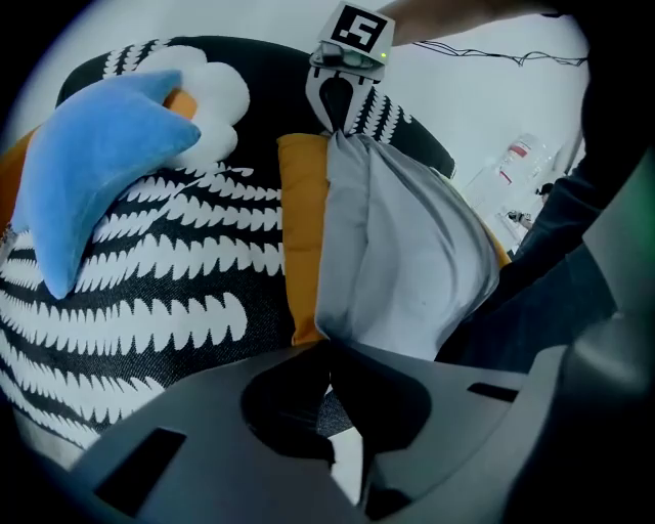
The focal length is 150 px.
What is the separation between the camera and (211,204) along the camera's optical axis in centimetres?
16.1

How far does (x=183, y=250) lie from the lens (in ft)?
0.389

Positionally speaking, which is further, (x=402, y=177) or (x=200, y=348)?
(x=402, y=177)

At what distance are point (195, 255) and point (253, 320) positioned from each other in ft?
0.281

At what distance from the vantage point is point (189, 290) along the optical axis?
0.107 metres

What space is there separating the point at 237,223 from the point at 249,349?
0.457 ft

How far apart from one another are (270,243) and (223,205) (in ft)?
0.279

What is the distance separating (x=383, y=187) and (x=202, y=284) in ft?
0.634

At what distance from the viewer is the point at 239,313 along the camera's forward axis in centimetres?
12.0

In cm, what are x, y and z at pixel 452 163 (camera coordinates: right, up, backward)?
(64.7, 51.9, -58.9)

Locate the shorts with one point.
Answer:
[399, 247]

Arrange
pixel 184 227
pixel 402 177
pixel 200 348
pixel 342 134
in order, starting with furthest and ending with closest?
pixel 342 134, pixel 402 177, pixel 184 227, pixel 200 348

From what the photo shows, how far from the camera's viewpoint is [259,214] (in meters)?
0.193

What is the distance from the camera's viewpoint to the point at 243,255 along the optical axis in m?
0.149

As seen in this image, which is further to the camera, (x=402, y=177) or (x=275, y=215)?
(x=275, y=215)

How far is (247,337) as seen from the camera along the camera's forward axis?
0.114 meters

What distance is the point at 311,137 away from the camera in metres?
0.196

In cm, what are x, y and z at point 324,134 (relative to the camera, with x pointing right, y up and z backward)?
(-0.5, 21.0, -21.0)
